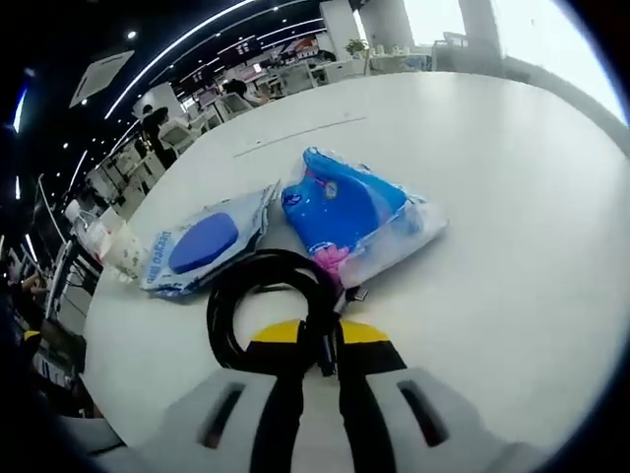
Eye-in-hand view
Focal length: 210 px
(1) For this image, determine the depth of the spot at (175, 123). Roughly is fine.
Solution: Its depth is about 1961 mm.
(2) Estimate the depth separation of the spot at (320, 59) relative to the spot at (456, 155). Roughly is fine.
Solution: The spot at (320, 59) is 3823 mm farther back.
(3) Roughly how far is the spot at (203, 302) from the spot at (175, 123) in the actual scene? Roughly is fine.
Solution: 2912 mm or so.
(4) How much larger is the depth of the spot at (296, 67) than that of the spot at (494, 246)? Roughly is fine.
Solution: 2078 mm behind.
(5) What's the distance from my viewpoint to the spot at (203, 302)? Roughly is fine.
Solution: 174 mm.
